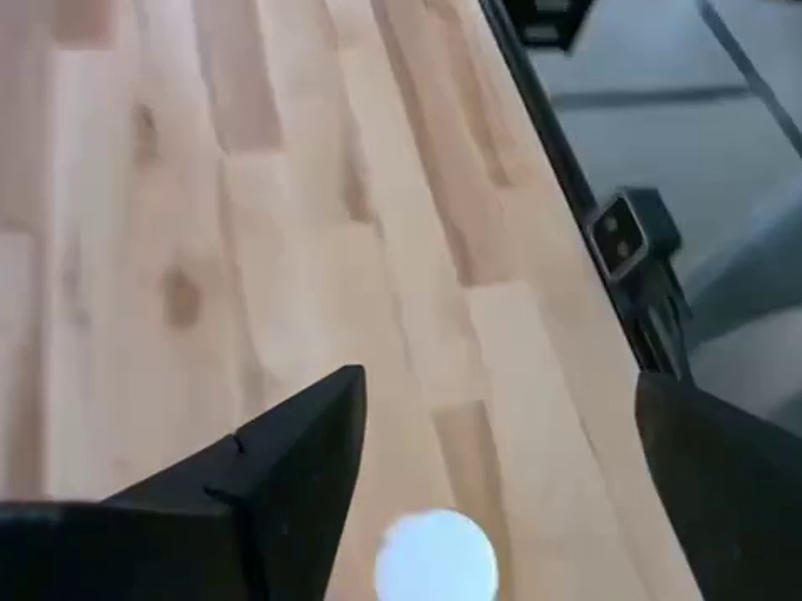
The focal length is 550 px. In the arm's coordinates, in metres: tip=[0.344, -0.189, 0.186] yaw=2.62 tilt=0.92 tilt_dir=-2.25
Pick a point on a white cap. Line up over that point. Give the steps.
White cap: at (435, 556)
Spot straight below the gripper: (424, 514)
Error right in the picture ≈ 0.005 m
Error up in the picture ≈ -0.015 m
Picture right, in the arm's axes = (cos(yaw), sin(yaw)) = (cos(2.62), sin(2.62)) = (-0.867, 0.498)
Picture up, in the arm's axes = (-sin(yaw), cos(yaw)) = (-0.498, -0.867)
Move = error right × picture right + error up × picture up = 0.005 × (-0.867, 0.498) + (-0.015) × (-0.498, -0.867) = (0.003, 0.015) m
Target = tip + move = (0.344, -0.189) + (0.003, 0.015) = (0.347, -0.174) m
Distance to move = √(0.003² + 0.015²) = 0.015 m
Lined up to begin with (within 0.02 m)? 0.015 < 0.02, so yes
